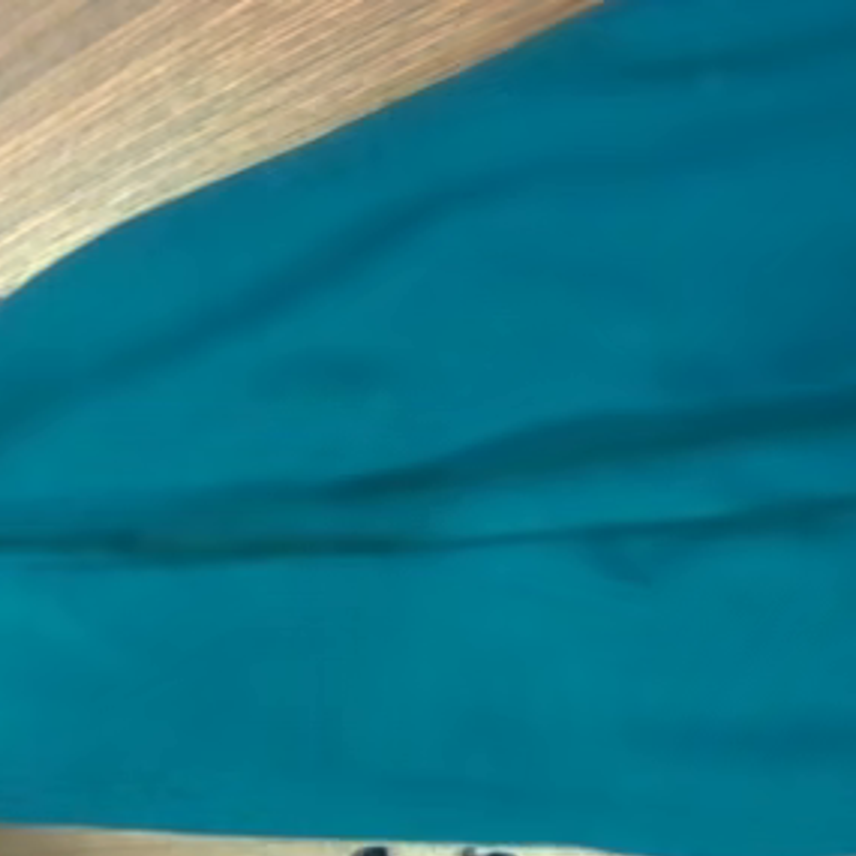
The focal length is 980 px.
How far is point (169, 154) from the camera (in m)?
0.292
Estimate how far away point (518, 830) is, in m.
0.260
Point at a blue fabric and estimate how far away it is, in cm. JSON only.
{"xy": [704, 464], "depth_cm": 22.5}
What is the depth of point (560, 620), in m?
0.246
